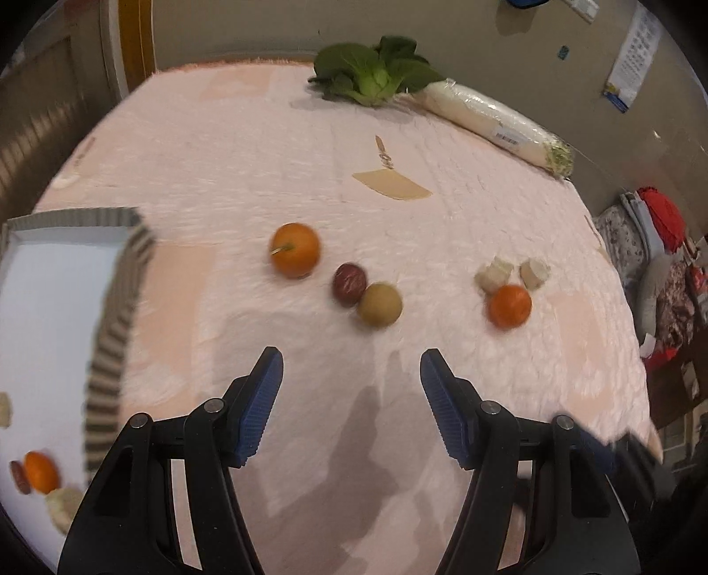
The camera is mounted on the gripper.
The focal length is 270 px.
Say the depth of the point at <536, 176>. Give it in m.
0.342
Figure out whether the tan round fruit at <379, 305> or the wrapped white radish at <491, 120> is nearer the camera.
tan round fruit
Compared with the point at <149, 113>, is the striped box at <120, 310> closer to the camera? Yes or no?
yes
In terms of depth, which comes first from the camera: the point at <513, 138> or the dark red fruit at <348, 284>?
dark red fruit at <348, 284>
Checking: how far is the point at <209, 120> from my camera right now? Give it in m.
0.239
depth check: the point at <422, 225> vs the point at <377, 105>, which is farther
point at <377, 105>
